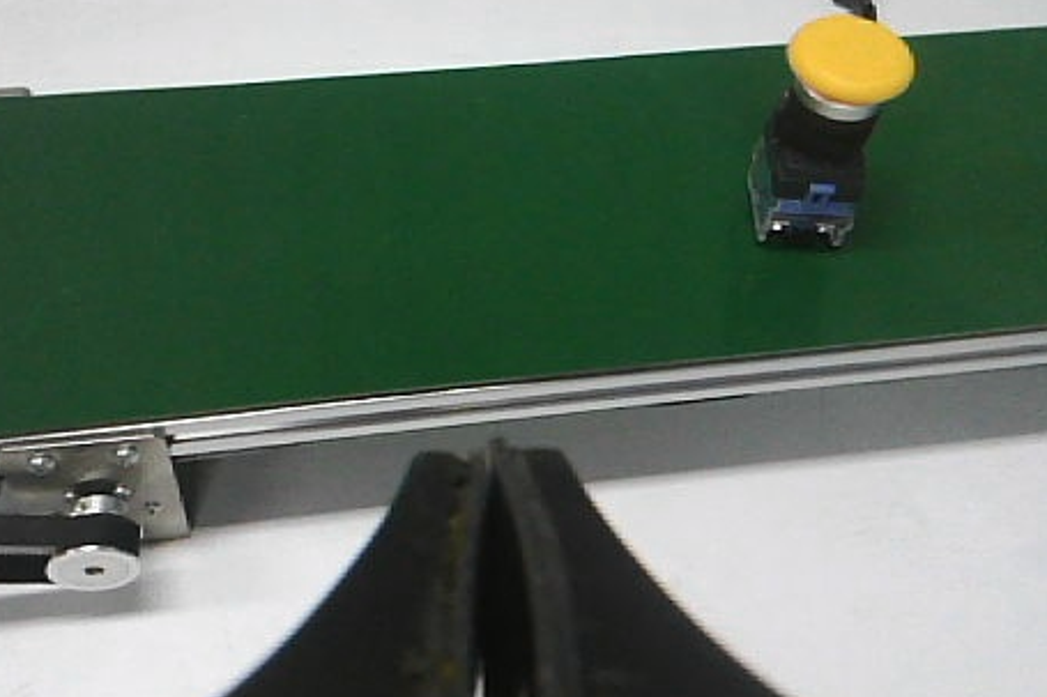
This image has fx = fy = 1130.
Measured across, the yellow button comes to 3.9 cm.
